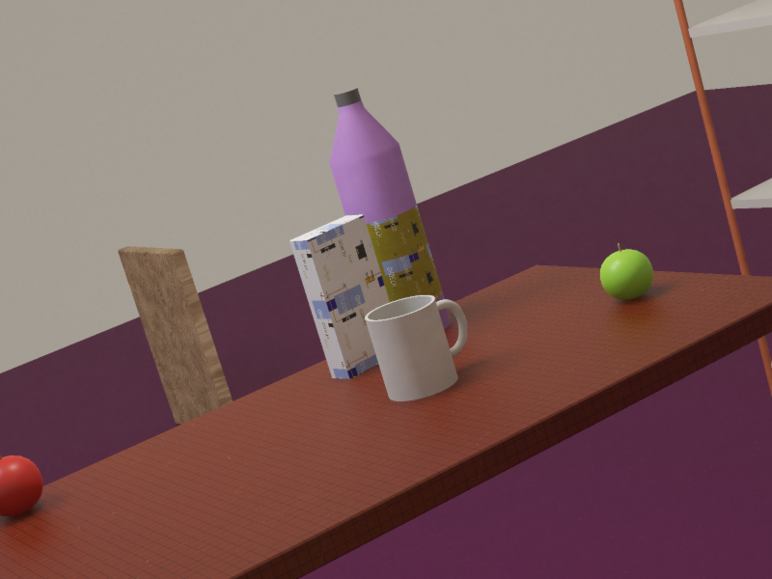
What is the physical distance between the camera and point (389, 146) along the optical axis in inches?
75.68

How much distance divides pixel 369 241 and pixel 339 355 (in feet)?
0.458

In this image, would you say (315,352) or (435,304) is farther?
(315,352)

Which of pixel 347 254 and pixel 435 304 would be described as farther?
pixel 347 254

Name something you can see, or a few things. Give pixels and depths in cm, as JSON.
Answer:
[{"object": "mug", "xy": [415, 345], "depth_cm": 170.9}]

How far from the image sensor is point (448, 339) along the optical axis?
75.69 inches

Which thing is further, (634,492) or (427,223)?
(427,223)

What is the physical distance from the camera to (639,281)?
6.008 feet

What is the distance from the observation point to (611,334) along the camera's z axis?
1747 mm

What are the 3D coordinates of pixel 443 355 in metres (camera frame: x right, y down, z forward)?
(0.062, 0.071, 1.728)

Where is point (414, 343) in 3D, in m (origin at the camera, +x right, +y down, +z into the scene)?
(0.030, 0.057, 1.709)

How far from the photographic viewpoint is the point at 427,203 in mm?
7051

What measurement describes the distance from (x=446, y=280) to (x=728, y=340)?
385.2 centimetres

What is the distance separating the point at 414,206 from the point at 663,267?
118.01 inches

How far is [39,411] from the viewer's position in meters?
5.375

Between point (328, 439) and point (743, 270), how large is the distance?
1265 mm

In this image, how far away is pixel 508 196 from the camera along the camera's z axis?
665.7cm

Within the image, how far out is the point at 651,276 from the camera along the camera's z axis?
184.5cm
